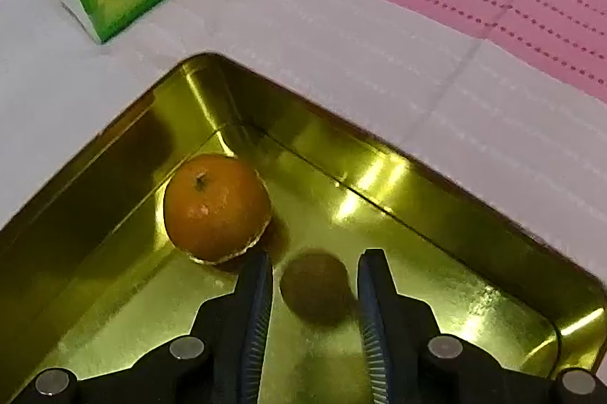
<question>What does the small orange at [216, 207] measure across? I need it in cm. No need to be exact. Just the number.</question>
<answer>4</answer>
